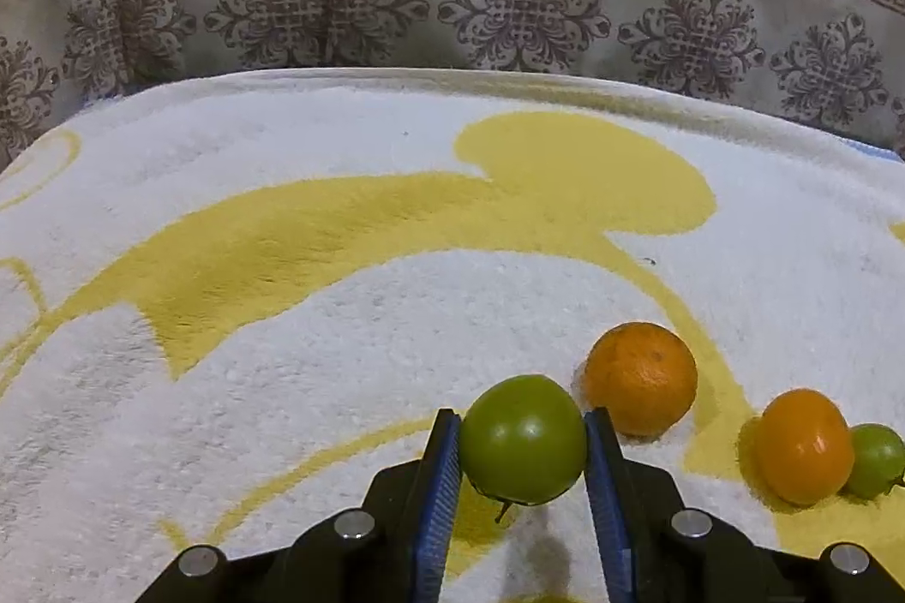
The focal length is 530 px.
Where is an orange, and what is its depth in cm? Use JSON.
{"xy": [639, 379], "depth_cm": 16.4}
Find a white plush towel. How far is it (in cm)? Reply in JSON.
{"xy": [271, 409], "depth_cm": 16.1}
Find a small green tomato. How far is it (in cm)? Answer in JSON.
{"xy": [878, 461], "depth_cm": 15.3}
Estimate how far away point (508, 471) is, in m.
0.11
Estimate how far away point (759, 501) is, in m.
0.16
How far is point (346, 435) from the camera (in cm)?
16.2
